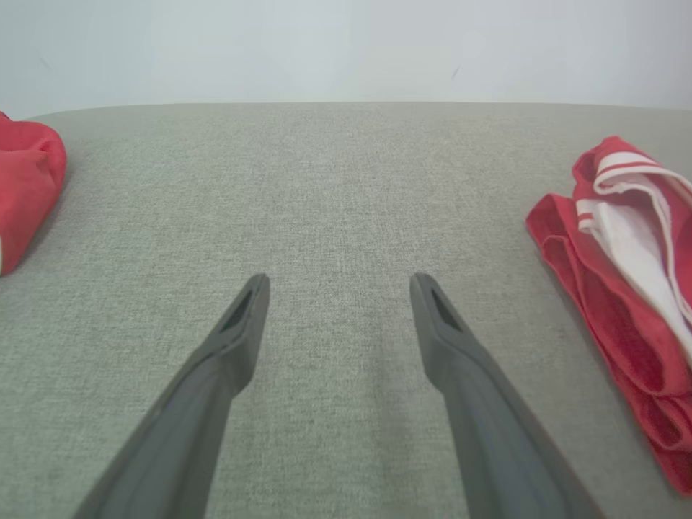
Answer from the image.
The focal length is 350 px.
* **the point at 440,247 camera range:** 19.1 cm.
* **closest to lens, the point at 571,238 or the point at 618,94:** The point at 571,238.
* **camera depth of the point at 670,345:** 12.3 cm.
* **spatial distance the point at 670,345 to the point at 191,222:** 22.8 cm.
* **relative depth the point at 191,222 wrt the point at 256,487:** 8.4 cm.
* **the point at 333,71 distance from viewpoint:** 51.3 cm.
